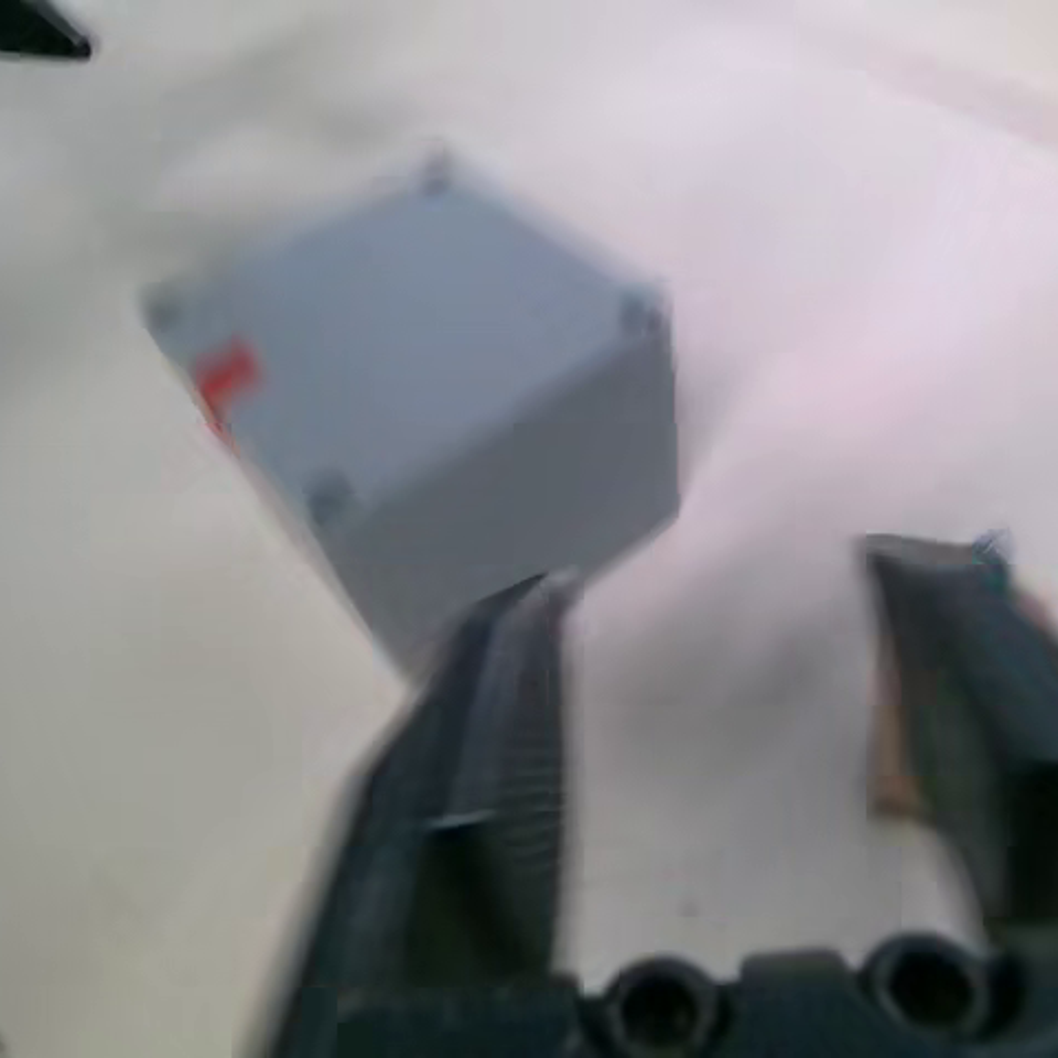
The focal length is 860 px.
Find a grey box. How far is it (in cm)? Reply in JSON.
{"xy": [446, 386], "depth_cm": 13.7}
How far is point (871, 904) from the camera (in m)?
0.140
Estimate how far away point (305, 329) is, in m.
0.146
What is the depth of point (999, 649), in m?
0.072
